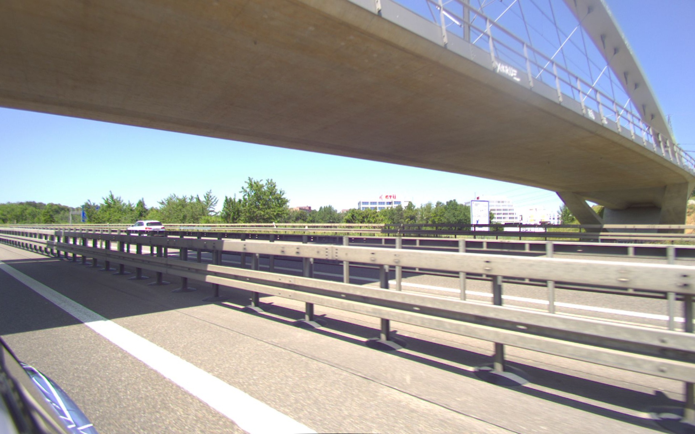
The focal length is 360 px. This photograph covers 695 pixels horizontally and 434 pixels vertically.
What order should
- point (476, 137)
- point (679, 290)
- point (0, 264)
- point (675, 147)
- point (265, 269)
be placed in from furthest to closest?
point (675, 147), point (476, 137), point (0, 264), point (265, 269), point (679, 290)

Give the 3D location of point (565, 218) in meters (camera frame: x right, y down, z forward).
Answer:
(33.17, 0.40, 53.58)

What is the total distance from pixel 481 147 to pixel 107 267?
693 inches

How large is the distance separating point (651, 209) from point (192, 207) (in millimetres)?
63878

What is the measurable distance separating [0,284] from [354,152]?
15.2m

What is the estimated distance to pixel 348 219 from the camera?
32377 mm

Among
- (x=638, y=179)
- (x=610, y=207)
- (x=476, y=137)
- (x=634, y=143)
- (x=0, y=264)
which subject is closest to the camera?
(x=0, y=264)

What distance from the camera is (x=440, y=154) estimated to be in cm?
2089

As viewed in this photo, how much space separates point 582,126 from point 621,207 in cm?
4480

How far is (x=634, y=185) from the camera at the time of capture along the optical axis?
110 ft

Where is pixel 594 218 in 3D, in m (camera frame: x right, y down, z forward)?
(28.72, 0.26, 41.08)

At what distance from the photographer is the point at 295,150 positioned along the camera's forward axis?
1943 centimetres

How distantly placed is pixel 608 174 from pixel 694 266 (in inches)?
1287

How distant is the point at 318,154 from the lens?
66.5 ft

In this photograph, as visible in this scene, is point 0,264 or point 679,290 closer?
point 679,290

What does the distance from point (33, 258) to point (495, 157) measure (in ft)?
79.3

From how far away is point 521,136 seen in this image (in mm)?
17002

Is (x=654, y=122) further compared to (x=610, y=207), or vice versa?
(x=610, y=207)

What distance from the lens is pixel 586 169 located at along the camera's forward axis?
26.2 m

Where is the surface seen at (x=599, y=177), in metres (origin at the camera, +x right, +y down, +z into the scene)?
(21.24, -3.12, 29.83)

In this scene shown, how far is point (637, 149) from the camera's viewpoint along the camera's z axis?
789 inches

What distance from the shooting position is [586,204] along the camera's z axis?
40.0 metres

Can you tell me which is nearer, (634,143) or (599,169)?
(634,143)
